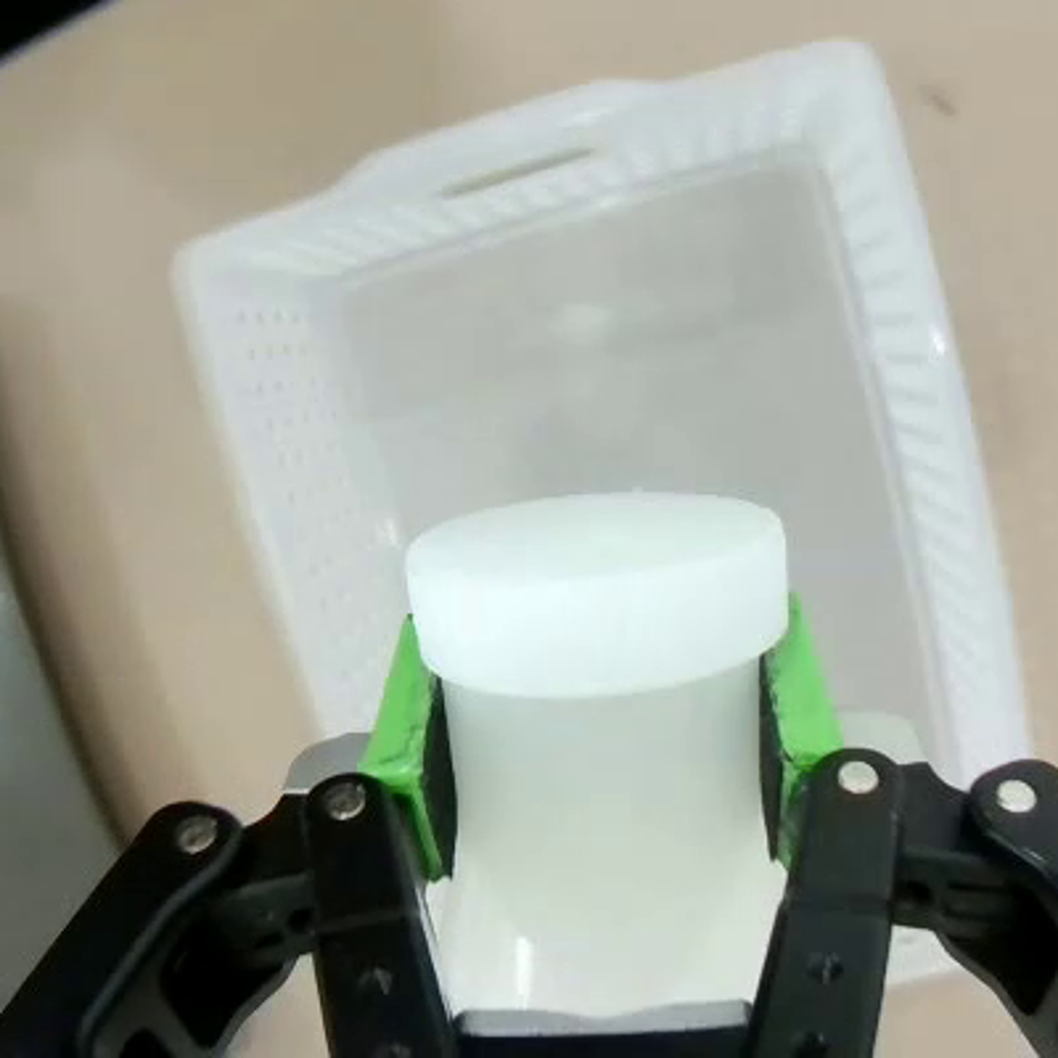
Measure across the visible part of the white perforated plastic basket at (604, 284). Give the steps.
Physical size ≈ 21.2 cm
Edges: (260, 559), (961, 386)
Size in pixels = √((961 − 260)² + (559 − 386)²) = 722 px
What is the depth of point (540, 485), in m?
0.344
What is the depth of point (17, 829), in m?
0.396
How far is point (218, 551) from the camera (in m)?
0.364
